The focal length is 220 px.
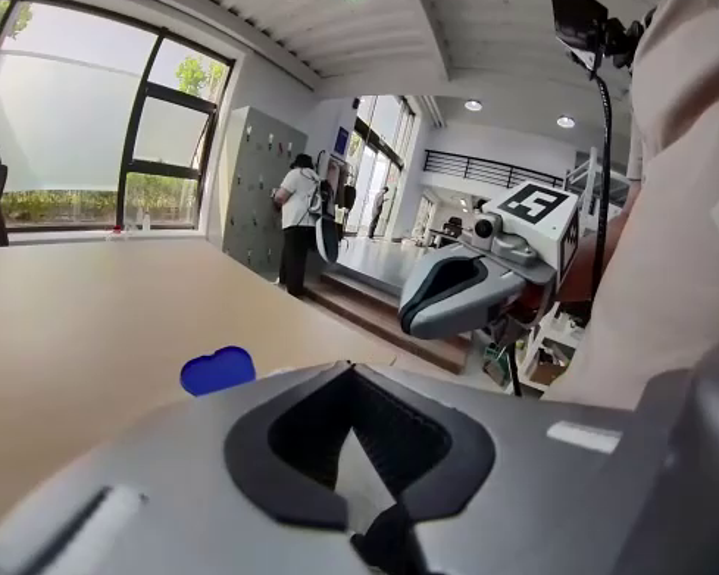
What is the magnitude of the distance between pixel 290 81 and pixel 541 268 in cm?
368.4

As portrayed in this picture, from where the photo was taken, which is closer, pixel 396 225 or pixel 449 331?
pixel 449 331

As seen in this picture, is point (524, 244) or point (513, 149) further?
point (513, 149)

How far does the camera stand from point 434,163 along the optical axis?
19.543 ft

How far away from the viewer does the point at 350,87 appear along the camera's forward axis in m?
2.301

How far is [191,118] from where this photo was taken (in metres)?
1.747

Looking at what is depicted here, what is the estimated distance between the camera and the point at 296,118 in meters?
2.604

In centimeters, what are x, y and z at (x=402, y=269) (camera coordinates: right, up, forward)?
(69.2, 27.9, 354.5)

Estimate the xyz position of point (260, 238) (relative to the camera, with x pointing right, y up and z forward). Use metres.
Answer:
(-1.216, 0.582, 2.530)

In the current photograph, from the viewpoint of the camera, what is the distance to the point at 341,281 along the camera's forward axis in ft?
8.823

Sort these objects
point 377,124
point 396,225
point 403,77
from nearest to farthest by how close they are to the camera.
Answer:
point 403,77 < point 377,124 < point 396,225

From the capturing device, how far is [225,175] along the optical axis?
1.949 metres

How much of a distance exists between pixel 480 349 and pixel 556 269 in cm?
244.4

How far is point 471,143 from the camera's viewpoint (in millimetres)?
5384

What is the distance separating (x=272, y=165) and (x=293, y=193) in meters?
0.628

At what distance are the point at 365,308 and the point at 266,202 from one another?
169.7 cm

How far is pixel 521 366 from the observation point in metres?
1.562

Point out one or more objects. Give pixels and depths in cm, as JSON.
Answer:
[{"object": "lid", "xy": [218, 369], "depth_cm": 26.4}]
